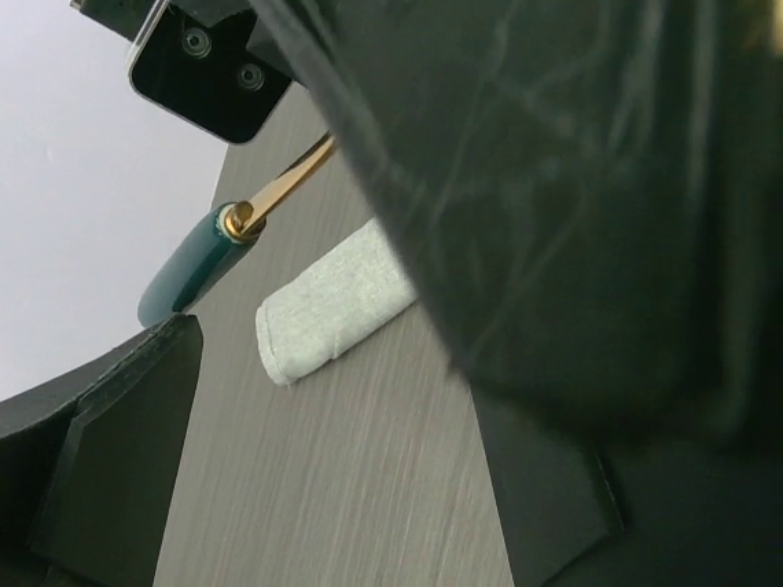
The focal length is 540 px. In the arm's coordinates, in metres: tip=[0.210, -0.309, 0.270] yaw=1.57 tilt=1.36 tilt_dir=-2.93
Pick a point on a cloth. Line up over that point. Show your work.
Cloth: pixel (357, 288)
Going straight down, the gripper lands at: (642, 405)
Gap right in the picture ≈ -0.199 m
Gap up in the picture ≈ 0.117 m
Picture right, in the arm's axes = (cos(yaw), sin(yaw)) = (cos(1.57), sin(1.57)) = (0.001, 1.000)
Picture up, in the arm's axes = (-sin(yaw), cos(yaw)) = (-1.000, 0.001)
Move = gap right * picture right + gap up * picture up = -0.199 * (0.001, 1.000) + 0.117 * (-1.000, 0.001) = (-0.117, -0.199) m
New position = tip + move = (0.210, -0.309) + (-0.117, -0.199) = (0.093, -0.508) m
Length of the move = sqrt((-0.117)^2 + (-0.199)^2) = 0.231 m
Lined up to begin with (within 0.02 m)? 0.231 >= 0.02, so no
